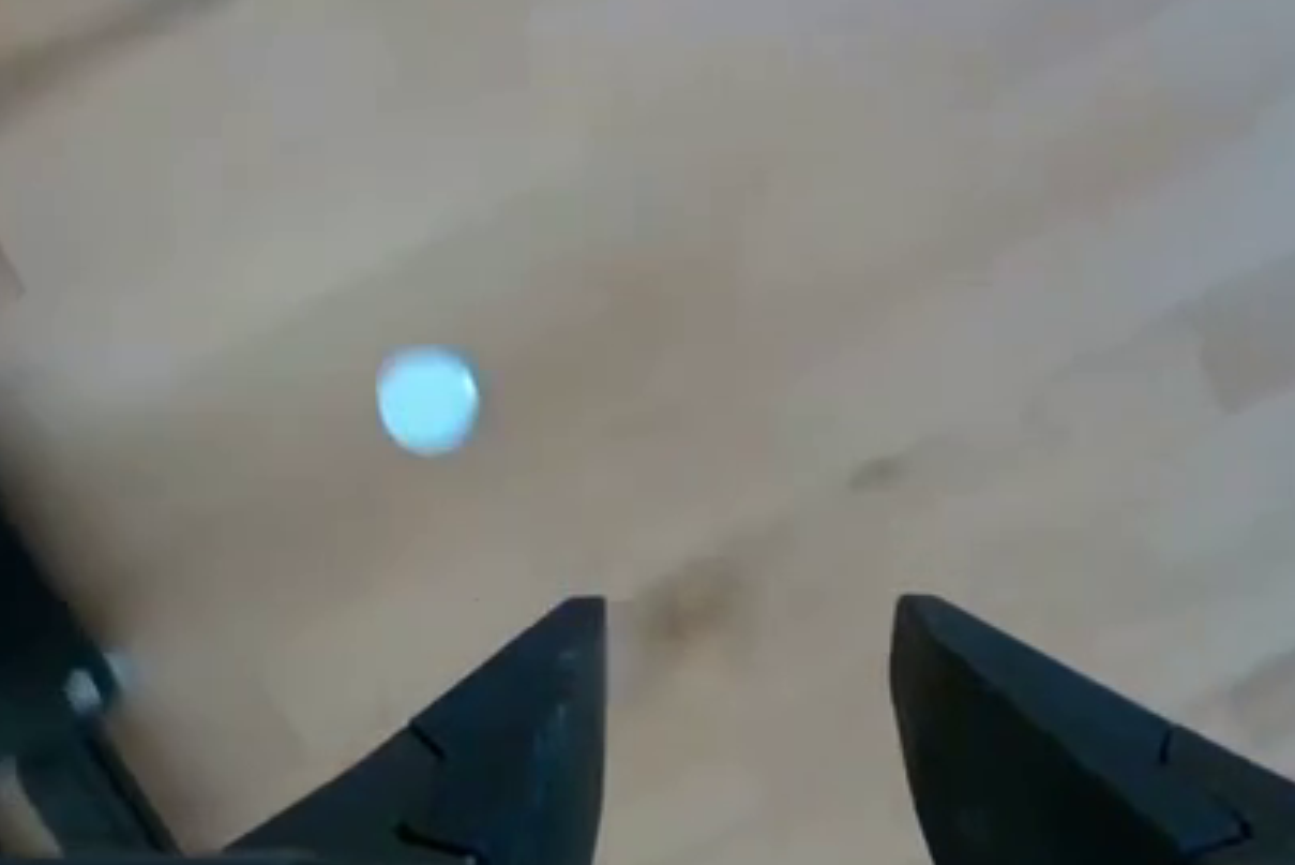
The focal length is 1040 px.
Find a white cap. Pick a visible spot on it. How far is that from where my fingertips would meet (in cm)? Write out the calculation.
Where the fingertips would meet: pixel (737, 652), depth ~ 11.0 cm
White cap: pixel (428, 400), depth ~ 29.8 cm
Forward = object depth - fingertip depth = 29.8 - 11.0 = 18.8 cm
Right of the fingertips ~ -7.1 cm
Down from the fingertips ~ -3.9 cm
Total distance = sqrt(forward**2 + right**2 + down**2) = sqrt(18.8**2 + (-7.1)**2 + (-3.9)**2) = 20.5 cm
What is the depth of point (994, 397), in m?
0.37
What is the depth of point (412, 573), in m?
0.37
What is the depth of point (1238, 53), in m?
0.36
